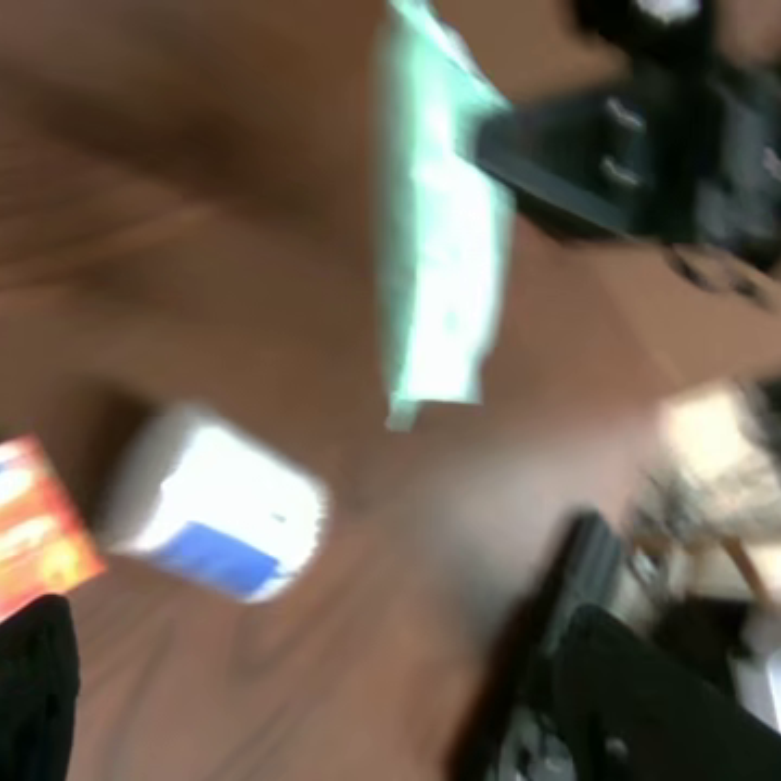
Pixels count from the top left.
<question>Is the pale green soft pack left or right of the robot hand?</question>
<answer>Right</answer>
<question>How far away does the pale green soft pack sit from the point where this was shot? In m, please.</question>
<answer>0.246 m</answer>
